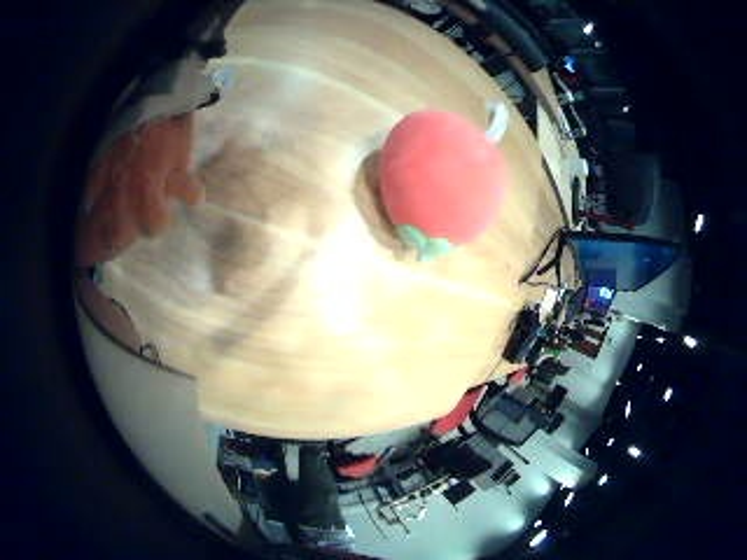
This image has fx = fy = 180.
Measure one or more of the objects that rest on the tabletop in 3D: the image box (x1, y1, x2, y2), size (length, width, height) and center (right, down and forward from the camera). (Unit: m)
1. red plush tomato: [381, 110, 507, 259], [0.098, 0.094, 0.091], [0.041, -0.078, 0.129] m

